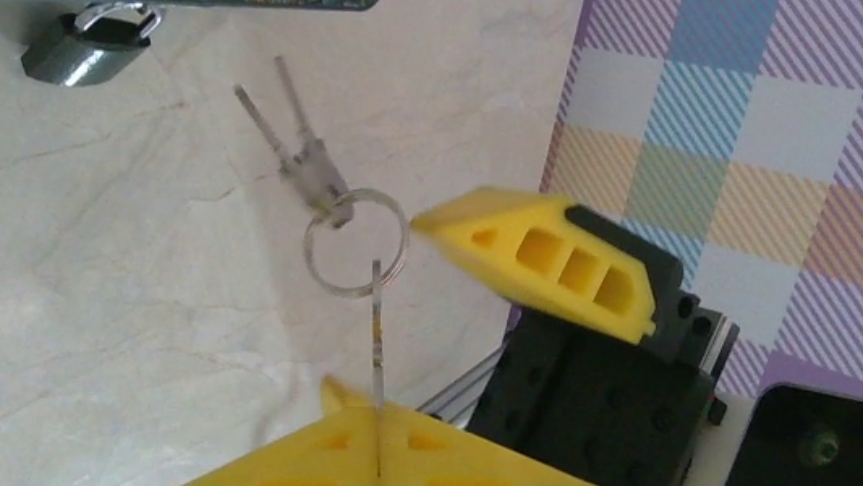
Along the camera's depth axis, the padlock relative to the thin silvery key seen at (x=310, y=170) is closer.
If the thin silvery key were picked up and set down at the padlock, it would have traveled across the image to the left.
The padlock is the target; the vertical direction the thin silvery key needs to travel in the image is up.
